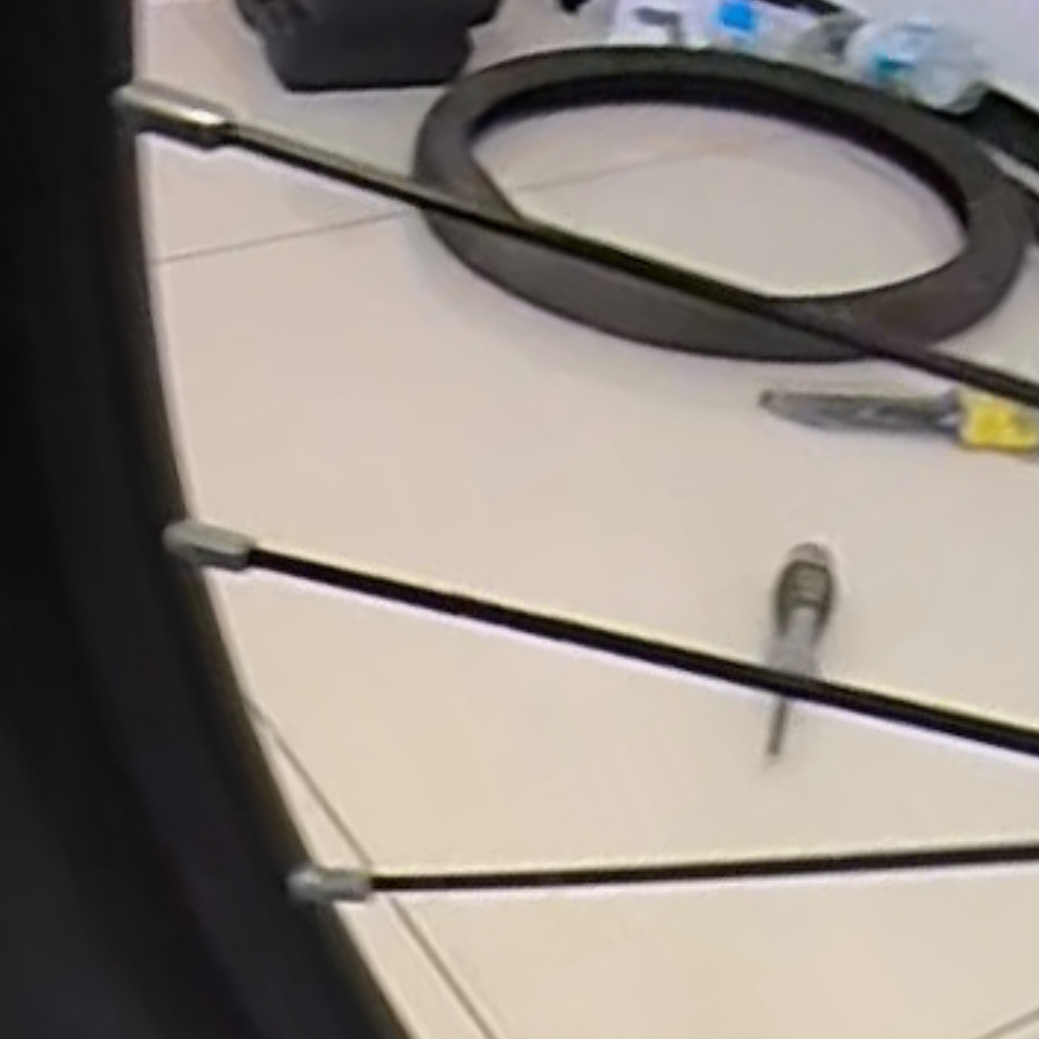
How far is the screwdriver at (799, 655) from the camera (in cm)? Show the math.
Edge pixels: (817, 544), (768, 758)
True size across the view ~ 12.2 cm
Apparent size = sqrt((817 - 768)**2 + (758 - 544)**2) = 220 px
Focal length ~ 1700 px
Distance = focal length * true size / apparent size = 1700 * 12.2 / 220 = 94.3 cm
